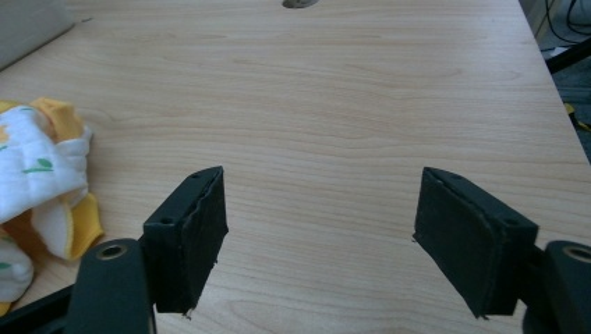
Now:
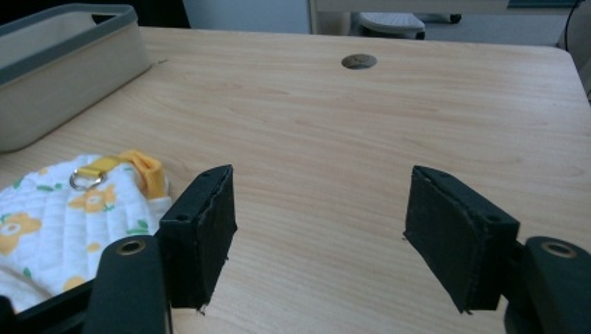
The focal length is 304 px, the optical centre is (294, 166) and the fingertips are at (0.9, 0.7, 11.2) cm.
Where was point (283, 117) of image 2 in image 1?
[220, 59]
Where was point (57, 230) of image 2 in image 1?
out of view
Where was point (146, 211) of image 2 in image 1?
[49, 149]
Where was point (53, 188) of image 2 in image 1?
out of view
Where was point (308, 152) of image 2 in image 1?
[247, 87]
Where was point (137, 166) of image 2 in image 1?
[41, 109]
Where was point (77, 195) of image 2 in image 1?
out of view
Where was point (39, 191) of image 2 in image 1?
out of view
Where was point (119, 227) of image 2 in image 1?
[12, 167]
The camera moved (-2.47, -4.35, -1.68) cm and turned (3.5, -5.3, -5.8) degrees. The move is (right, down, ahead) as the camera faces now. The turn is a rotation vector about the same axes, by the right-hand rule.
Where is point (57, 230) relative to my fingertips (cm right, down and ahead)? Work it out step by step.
Same point in image 1: out of view, so can't triangulate
Depth ≈ 18.4 cm
Right of the camera ≈ -14.5 cm
Down from the camera ≈ 3.9 cm
From the fingertips = (right, down, depth) − fingertips = (-14.5, 3.9, 18.4) − (0.9, 0.7, 11.2) = (-15.4, 3.2, 7.2) cm
If I closed now, would that point be between the fingertips? no
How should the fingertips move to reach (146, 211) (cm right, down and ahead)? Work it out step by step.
Same point in image 1: (49, 149)
Lens distortion: small
Corrected for the turn = (49, 149) rotated by (-3.5, 5.3, 5.8) degrees = (95, 146)
Parallax in y = 146 − 211 = -65 px
Pixels from centre = 146 − 166 = -20 px
Depth = (focal length × move down − pixels from centre × move ahead) / parallax = (304 × (-4.35) − (-20) × (-1.68)) / (-65) = (-1322.4 − 33.6) / (-65) = -1356 / (-65) = 20.9 cm
Right of the camera = (x − centre x) × depth / focal length = (146 − 294) × 20.9 / 304 = -10.2 cm
Down from the camera = (y − centre y) × depth / focal length = (211 − 166) × 20.9 / 304 = 3.1 cm
From the fingertips = (right, down, depth) − fingertips = (-10.2, 3.1, 20.9) − (0.9, 0.7, 11.2) = (-11.1, 2.4, 9.7) cm
If I closed now, would that point be between the fingertips? no
